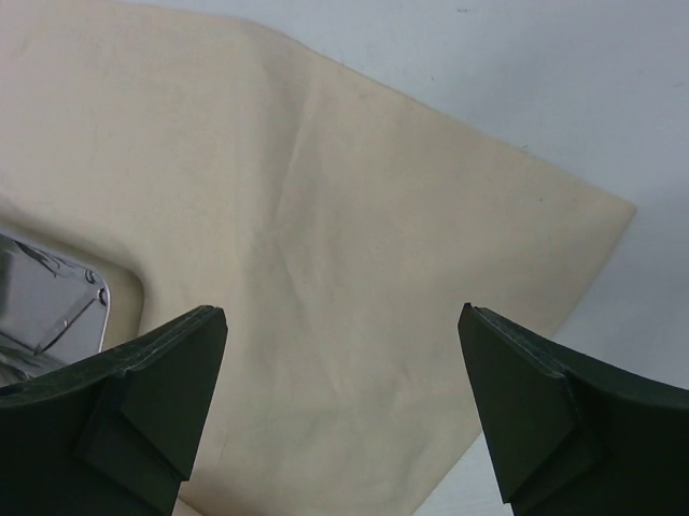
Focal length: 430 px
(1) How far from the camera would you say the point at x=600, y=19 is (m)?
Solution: roughly 0.255 m
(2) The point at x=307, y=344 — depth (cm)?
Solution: roughly 32.4 cm
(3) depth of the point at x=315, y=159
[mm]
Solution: roughly 318 mm
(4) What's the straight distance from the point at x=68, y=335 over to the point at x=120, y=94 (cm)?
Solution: roughly 23.5 cm
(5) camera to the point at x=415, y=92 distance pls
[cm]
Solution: roughly 29.2 cm
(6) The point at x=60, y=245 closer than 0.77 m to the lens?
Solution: yes
